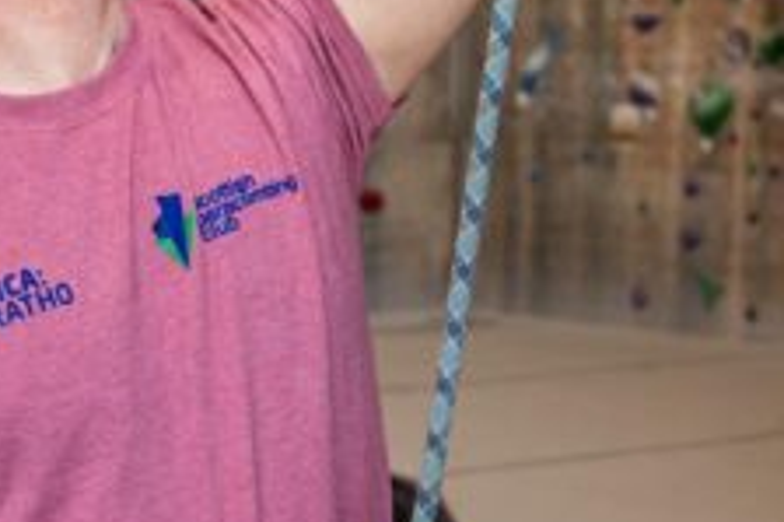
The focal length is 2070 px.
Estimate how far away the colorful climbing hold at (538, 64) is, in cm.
908.6
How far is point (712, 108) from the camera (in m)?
8.375
